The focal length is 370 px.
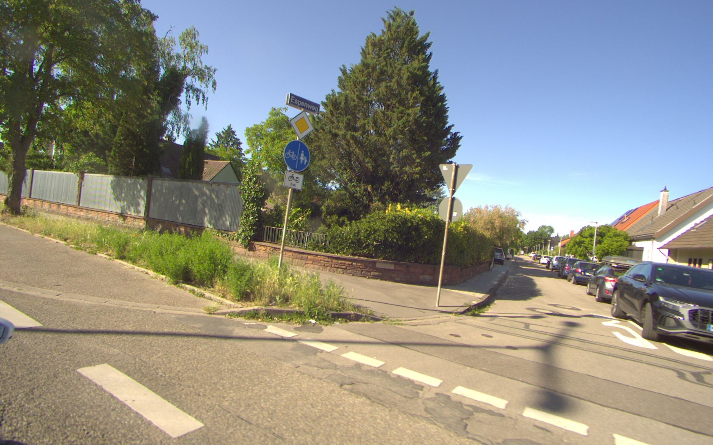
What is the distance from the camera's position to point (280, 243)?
453 inches

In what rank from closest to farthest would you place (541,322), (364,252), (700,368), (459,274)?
(700,368) < (541,322) < (364,252) < (459,274)

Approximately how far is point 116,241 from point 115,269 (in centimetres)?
89

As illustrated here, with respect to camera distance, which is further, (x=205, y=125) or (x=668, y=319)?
(x=205, y=125)

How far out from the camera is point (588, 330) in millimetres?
8273

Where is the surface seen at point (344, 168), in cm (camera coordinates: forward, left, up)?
(2658, 97, 445)

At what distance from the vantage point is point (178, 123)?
2746cm

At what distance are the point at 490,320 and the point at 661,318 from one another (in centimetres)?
325

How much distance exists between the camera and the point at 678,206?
121 feet

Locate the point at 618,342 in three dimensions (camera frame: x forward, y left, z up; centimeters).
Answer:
(730, -518, -211)

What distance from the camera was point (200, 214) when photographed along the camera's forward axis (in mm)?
13137

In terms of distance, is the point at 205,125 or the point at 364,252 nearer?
the point at 364,252

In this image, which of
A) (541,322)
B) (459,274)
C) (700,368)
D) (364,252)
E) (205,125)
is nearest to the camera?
(700,368)

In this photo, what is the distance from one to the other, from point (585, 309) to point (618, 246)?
31.5 meters

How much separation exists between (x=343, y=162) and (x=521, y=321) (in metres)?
19.0

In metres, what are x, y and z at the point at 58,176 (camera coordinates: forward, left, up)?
(19.62, 16.07, 2.87)

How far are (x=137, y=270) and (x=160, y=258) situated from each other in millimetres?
928

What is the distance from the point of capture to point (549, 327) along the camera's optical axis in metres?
8.26

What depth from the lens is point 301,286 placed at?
677 cm

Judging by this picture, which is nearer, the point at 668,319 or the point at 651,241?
the point at 668,319

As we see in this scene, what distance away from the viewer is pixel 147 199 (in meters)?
14.9

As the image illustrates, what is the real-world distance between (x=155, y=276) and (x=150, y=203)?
29.7 feet

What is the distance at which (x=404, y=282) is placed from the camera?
10.7 m
